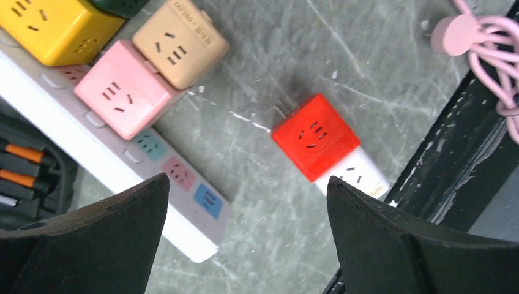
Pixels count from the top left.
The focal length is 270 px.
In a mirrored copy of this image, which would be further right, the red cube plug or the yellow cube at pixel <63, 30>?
The yellow cube.
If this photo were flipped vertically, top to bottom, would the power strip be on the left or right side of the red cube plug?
Left.
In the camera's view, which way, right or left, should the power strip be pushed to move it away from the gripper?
Left.
